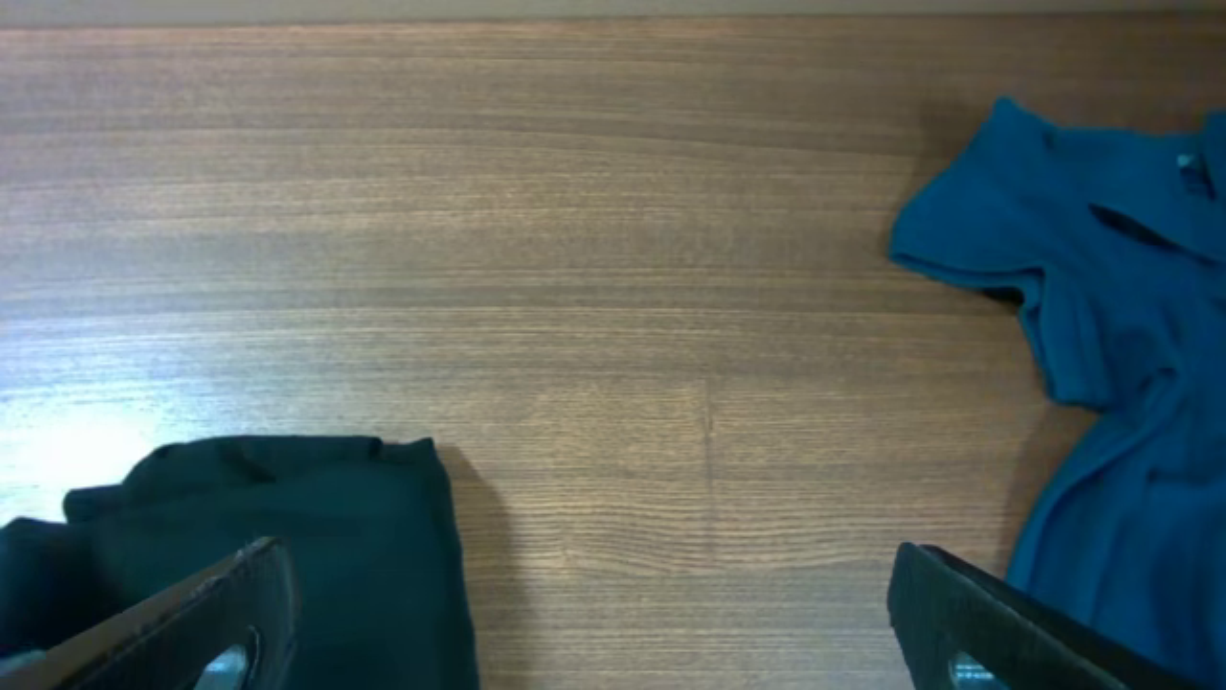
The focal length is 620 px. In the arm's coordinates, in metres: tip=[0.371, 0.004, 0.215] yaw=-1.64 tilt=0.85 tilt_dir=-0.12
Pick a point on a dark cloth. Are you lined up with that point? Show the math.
Dark cloth: at (338, 495)
Spot straight below the gripper: (582, 602)
Error right in the picture ~ -0.116 m
Error up in the picture ~ 0.045 m
Picture right, in the arm's axes = (cos(yaw), sin(yaw)) = (cos(-1.64), sin(-1.64)) = (-0.069, -0.998)
Picture up, in the arm's axes = (-sin(yaw), cos(yaw)) = (0.998, -0.069)
Move = error right * picture right + error up * picture up = -0.116 * (-0.069, -0.998) + 0.045 * (0.998, -0.069) = (0.053, 0.113) m
Target = tip + move = (0.371, 0.004) + (0.053, 0.113) = (0.424, 0.117) m
Length of the move = sqrt(0.053**2 + 0.113**2) = 0.125 m
Lined up (within 0.02 m)? 0.125 >= 0.02, so no
